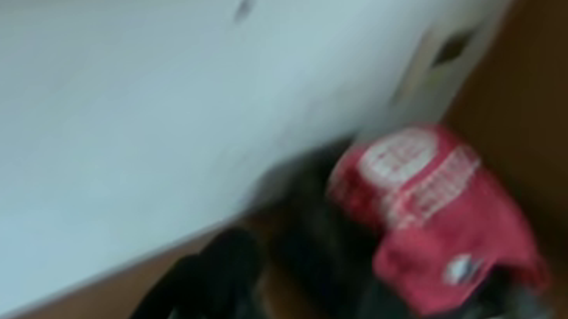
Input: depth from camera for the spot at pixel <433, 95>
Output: About 85.1 centimetres
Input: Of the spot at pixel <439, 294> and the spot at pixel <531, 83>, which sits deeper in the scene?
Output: The spot at pixel <531, 83>
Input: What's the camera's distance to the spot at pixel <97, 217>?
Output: About 49.7 centimetres
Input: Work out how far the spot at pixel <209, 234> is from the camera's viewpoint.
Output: About 66.4 centimetres
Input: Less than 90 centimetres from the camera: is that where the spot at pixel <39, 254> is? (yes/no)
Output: Yes
